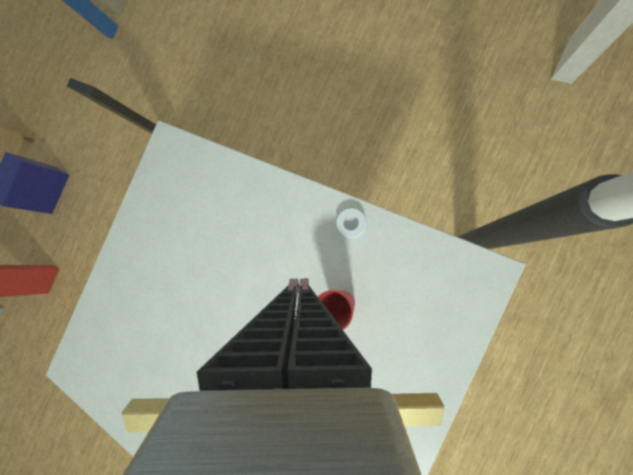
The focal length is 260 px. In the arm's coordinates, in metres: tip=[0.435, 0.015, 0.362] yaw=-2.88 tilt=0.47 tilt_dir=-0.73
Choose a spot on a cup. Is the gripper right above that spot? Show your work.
Cup: at (339, 305)
Going straight down, the gripper lands at: (358, 271)
Offset right in the image ≈ -0.040 m
Offset up in the image ≈ -0.068 m
Image right, in the arm's axes = (cos(yaw), sin(yaw)) = (cos(-2.88), sin(-2.88)) = (-0.966, -0.259)
Image up, in the arm's axes = (-sin(yaw), cos(yaw)) = (0.259, -0.966)
Move = offset right · image right + offset up · image up = -0.040 · (-0.966, -0.259) + (-0.068) · (0.259, -0.966) = (0.021, 0.076) m
Target = tip + move = (0.435, 0.015) + (0.021, 0.076) = (0.456, 0.091) m
Length of the move = √(0.021² + 0.076²) = 0.079 m
Lined up (within 0.02 m)? 0.079 ≥ 0.02, so no
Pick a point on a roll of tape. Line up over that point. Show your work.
Roll of tape: at (346, 215)
Going straight down, the gripper lands at: (358, 271)
Offset right in the image ≈ -0.018 m
Offset up in the image ≈ 0.115 m
Image right, in the arm's axes = (cos(yaw), sin(yaw)) = (cos(-2.88), sin(-2.88)) = (-0.966, -0.259)
Image up, in the arm's axes = (-sin(yaw), cos(yaw)) = (0.259, -0.966)
Move = offset right · image right + offset up · image up = -0.018 · (-0.966, -0.259) + 0.115 · (0.259, -0.966) = (0.047, -0.106) m
Target = tip + move = (0.435, 0.015) + (0.047, -0.106) = (0.482, -0.091) m
Length of the move = √(0.047² + (-0.106)²) = 0.116 m
Lined up before moving (within 0.02 m)? 0.116 ≥ 0.02, so no
